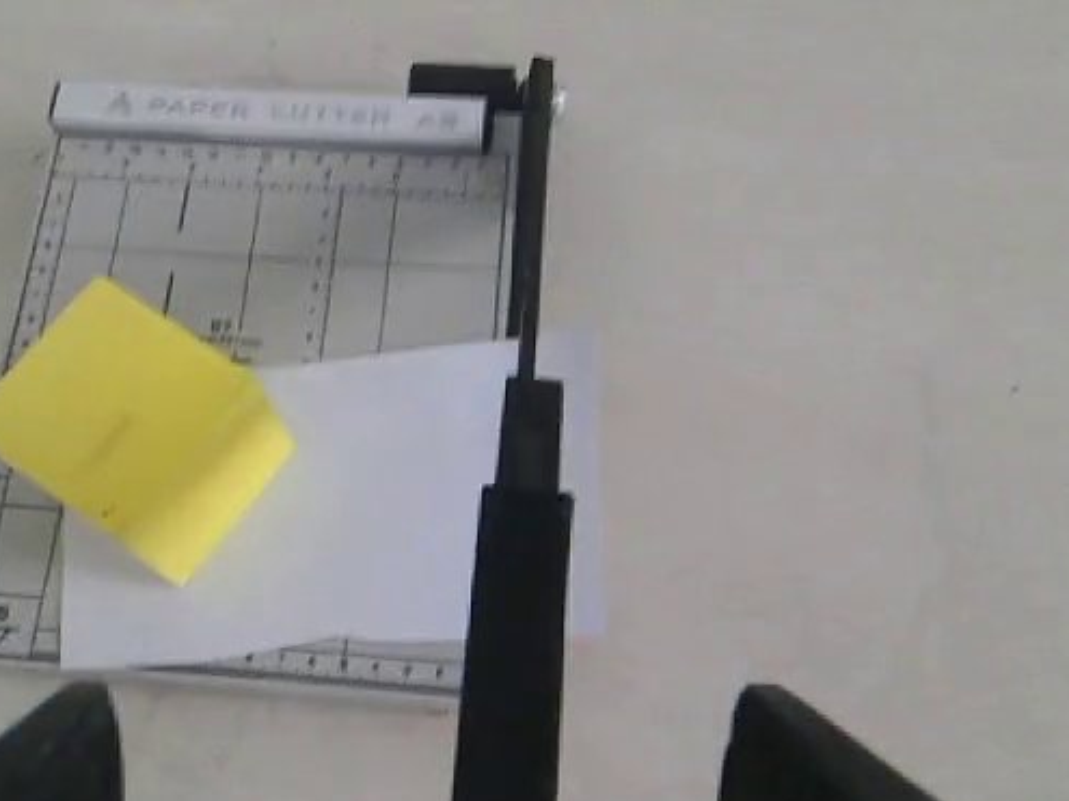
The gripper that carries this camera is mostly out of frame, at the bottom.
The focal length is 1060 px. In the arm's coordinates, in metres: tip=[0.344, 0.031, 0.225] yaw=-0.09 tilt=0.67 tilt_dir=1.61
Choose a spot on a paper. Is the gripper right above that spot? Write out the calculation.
Paper: pixel (126, 415)
Spot straight below the gripper: (453, 782)
Gap right in the image ~ -0.095 m
Gap up in the image ~ 0.100 m
Image right, in the arm's axes = (cos(yaw), sin(yaw)) = (cos(-0.09), sin(-0.09)) = (0.996, -0.090)
Image up, in the arm's axes = (-sin(yaw), cos(yaw)) = (0.090, 0.996)
Move = gap right * image right + gap up * image up = -0.095 * (0.996, -0.090) + 0.100 * (0.090, 0.996) = (-0.086, 0.108) m
New position = tip + move = (0.344, 0.031) + (-0.086, 0.108) = (0.258, 0.139) m
Length of the move = sqrt((-0.086)**2 + 0.108**2) = 0.138 m
Lined up (within 0.02 m)? 0.138 >= 0.02, so no
